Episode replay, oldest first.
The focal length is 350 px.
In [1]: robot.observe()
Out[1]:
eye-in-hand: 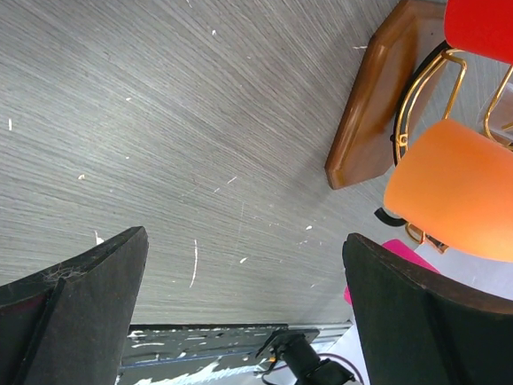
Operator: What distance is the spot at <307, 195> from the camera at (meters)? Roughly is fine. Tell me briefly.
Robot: It's roughly 0.43 m from the lens.
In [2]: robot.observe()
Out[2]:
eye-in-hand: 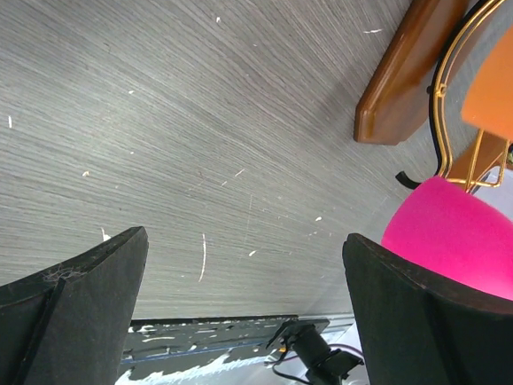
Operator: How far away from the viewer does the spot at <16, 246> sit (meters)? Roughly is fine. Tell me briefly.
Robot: It's about 0.24 m away.
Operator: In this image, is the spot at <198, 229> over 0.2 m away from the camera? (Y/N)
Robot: Y.
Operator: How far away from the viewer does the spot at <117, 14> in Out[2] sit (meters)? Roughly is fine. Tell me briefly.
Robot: The camera is 0.19 m from the spot at <117, 14> in Out[2].
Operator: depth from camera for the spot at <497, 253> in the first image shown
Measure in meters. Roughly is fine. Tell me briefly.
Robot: 0.23 m from the camera.
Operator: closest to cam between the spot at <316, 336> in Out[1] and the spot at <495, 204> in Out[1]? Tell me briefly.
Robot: the spot at <495, 204> in Out[1]
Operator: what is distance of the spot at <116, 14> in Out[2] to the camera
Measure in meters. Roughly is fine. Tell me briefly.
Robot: I'd say 0.19 m.
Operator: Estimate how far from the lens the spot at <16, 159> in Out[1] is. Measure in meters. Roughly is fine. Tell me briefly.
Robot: 0.21 m, roughly.
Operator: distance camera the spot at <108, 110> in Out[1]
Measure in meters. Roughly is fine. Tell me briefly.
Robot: Close to 0.22 m.
